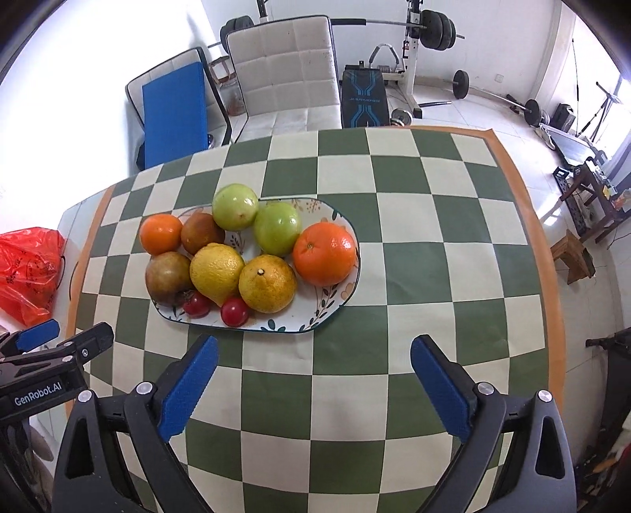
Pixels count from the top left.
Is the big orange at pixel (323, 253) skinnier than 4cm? no
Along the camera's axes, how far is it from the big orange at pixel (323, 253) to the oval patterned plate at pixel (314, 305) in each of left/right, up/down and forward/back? left 0.8cm, down 5.1cm and forward 3.0cm
